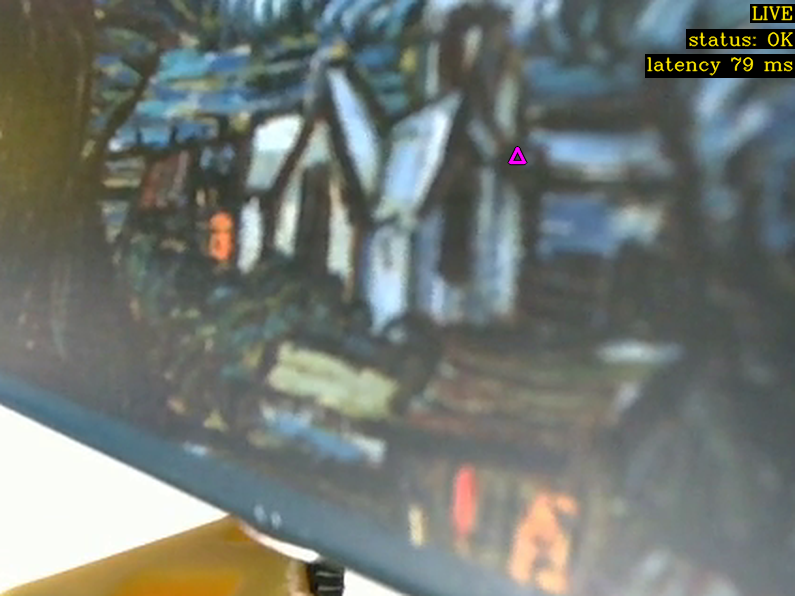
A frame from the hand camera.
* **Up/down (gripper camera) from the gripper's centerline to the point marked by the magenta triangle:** Up.
